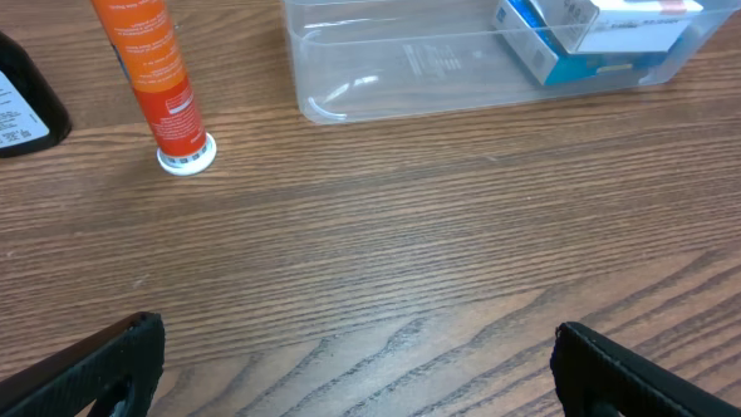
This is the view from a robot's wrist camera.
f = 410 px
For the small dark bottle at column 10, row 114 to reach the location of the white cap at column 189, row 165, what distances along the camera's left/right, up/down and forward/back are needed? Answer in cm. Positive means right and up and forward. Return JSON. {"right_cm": 9.4, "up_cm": -2.7, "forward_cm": 1.5}
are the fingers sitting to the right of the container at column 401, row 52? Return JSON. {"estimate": false}
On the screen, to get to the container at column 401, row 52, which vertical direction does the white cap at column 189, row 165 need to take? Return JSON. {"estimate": "up"}
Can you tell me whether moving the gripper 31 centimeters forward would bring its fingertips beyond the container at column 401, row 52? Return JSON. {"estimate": true}
